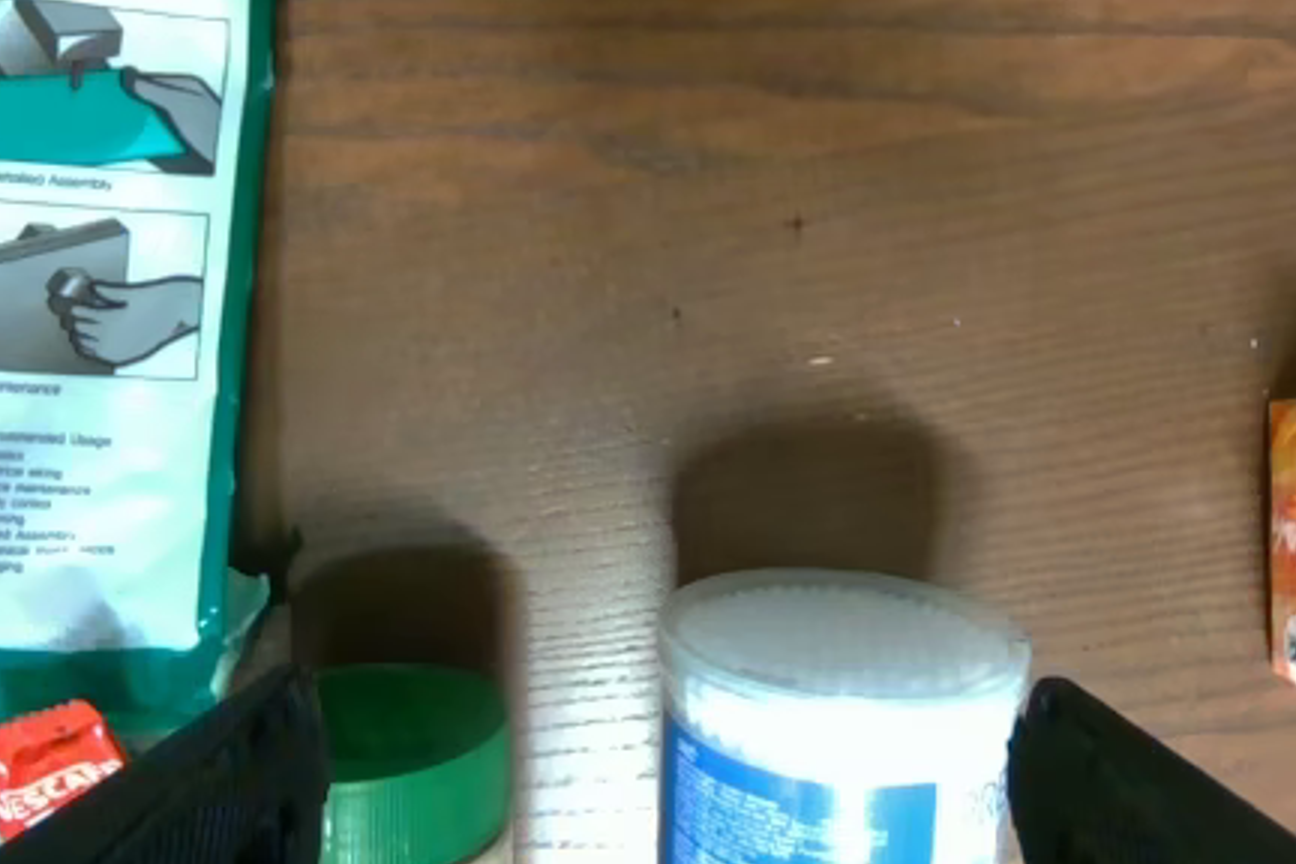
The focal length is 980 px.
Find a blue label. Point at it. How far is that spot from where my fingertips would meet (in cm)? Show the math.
Where the fingertips would meet: pixel (669, 733), depth ≈ 9.5 cm
Blue label: pixel (796, 853), depth ≈ 18.2 cm
Forward = object depth − fingertip depth = 18.2 − 9.5 = 8.7 cm
Right of the fingertips ≈ 2.3 cm
Down from the fingertips ≈ 5.3 cm
Total distance = √(forward² + right² + down²) = √(8.7² + 2.3² + 5.3²) = 10.4 cm
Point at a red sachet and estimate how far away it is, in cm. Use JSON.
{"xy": [16, 772], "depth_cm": 20.6}
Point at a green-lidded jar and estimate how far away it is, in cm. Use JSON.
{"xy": [415, 850], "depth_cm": 19.5}
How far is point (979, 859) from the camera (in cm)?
19.1
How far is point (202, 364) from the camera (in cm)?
22.2
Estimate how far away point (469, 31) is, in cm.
24.0
